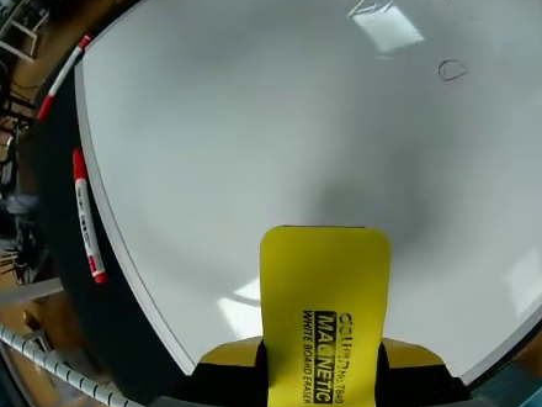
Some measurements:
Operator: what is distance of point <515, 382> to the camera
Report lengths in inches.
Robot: 5.3in
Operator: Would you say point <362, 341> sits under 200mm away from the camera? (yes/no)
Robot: yes
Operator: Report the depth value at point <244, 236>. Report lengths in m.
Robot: 0.193m
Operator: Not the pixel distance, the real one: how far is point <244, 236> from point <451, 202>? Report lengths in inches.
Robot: 6.4in
